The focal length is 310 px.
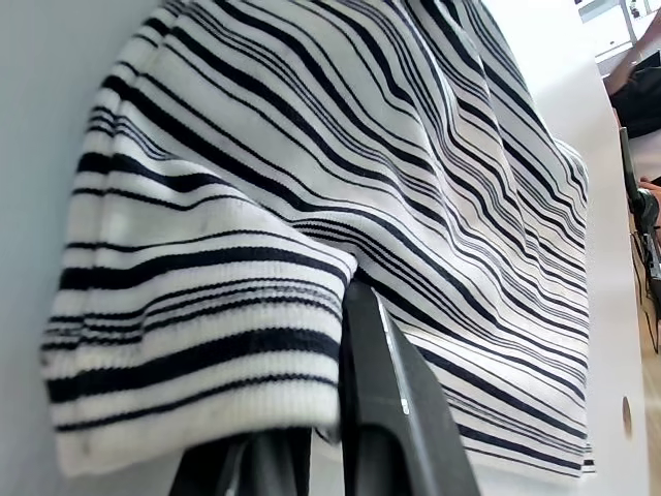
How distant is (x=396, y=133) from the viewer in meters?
0.113

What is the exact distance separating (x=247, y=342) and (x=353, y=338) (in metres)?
0.020

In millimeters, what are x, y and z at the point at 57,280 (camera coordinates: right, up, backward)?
(-60, -3, -69)

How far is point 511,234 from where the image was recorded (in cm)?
16.6

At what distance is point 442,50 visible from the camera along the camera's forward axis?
13.5 cm

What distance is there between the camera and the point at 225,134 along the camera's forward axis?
0.279 ft

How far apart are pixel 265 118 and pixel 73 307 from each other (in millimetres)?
67

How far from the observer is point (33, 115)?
71 mm

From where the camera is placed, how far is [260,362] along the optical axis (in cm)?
5.5

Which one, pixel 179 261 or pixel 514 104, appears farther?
pixel 514 104

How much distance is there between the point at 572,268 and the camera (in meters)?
0.214

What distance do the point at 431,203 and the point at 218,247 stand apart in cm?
8.5

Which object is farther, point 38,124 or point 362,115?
point 362,115

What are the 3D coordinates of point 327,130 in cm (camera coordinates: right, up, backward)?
(0.0, 4.3, -10.0)

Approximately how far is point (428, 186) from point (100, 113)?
10.3 cm

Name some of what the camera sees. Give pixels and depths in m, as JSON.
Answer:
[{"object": "striped hem", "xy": [196, 310], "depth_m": 0.059}]

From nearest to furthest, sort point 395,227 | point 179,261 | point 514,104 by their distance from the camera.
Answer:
point 179,261 → point 395,227 → point 514,104

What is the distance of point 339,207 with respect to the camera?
0.100 m
